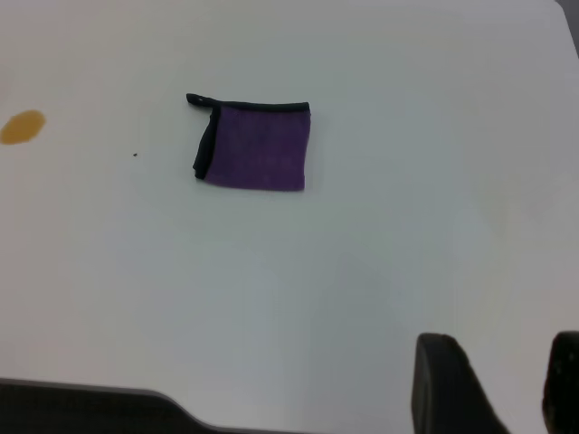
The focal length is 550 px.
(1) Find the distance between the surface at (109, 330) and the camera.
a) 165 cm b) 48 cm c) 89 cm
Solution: b
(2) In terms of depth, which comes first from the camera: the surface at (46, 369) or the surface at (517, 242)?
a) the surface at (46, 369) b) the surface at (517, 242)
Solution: a
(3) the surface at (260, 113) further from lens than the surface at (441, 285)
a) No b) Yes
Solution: b
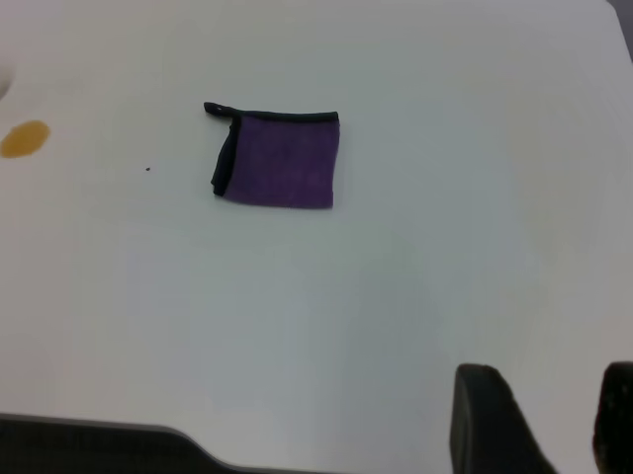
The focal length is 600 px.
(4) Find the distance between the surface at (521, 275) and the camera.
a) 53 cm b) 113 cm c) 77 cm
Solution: a
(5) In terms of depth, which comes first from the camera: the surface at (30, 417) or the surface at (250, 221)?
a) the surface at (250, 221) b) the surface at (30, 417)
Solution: b
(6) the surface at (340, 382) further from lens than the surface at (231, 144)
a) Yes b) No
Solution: b
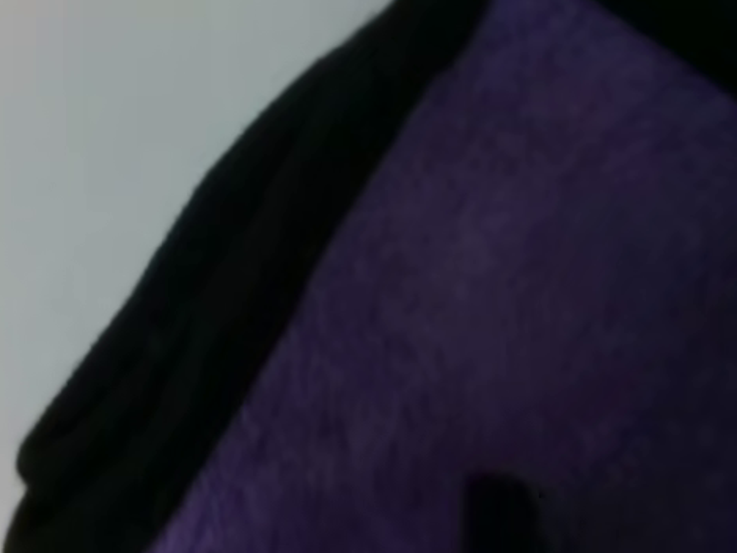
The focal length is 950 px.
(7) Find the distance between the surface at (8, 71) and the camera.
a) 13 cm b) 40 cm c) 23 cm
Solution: a
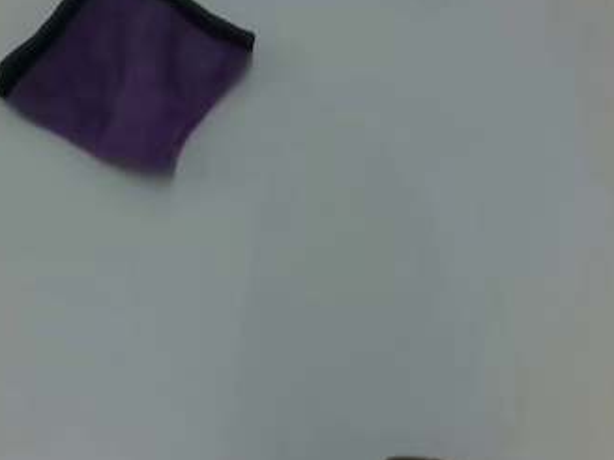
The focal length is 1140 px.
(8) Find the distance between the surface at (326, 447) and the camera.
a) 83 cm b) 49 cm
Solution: b
